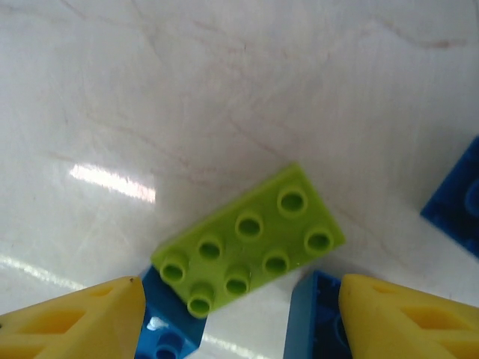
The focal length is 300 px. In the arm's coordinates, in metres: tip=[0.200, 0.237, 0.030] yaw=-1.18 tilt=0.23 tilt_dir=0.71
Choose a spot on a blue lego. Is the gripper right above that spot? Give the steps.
Blue lego: at (168, 338)
Where the gripper would land: (242, 275)
Gap right in the picture ≈ -0.026 m
Gap up in the picture ≈ -0.023 m
Picture right, in the arm's axes = (cos(yaw), sin(yaw)) = (cos(-1.18), sin(-1.18)) = (0.381, -0.925)
Picture up, in the arm's axes = (-sin(yaw), cos(yaw)) = (0.925, 0.381)
Move = gap right × picture right + gap up × picture up = -0.026 × (0.381, -0.925) + (-0.023) × (0.925, 0.381) = (-0.031, 0.015) m
Target = tip + move = (0.200, 0.237) + (-0.031, 0.015) = (0.169, 0.252) m
Distance to move = √((-0.031)² + 0.015²) = 0.034 m
Lined up (within 0.02 m)? 0.034 ≥ 0.02, so no
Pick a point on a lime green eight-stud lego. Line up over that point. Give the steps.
Lime green eight-stud lego: at (248, 240)
Where the gripper would land: (242, 275)
Gap right in the picture ≈ 0.003 m
Gap up in the picture ≈ 0.014 m
Picture right, in the arm's axes = (cos(yaw), sin(yaw)) = (cos(-1.18), sin(-1.18)) = (0.381, -0.925)
Picture up, in the arm's axes = (-sin(yaw), cos(yaw)) = (0.925, 0.381)
Move = gap right × picture right + gap up × picture up = 0.003 × (0.381, -0.925) + 0.014 × (0.925, 0.381) = (0.014, 0.003) m
Target = tip + move = (0.200, 0.237) + (0.014, 0.003) = (0.214, 0.240) m
Distance to move = √(0.014² + 0.003²) = 0.014 m
Lined up already (within 0.02 m)? 0.014 < 0.02, so yes
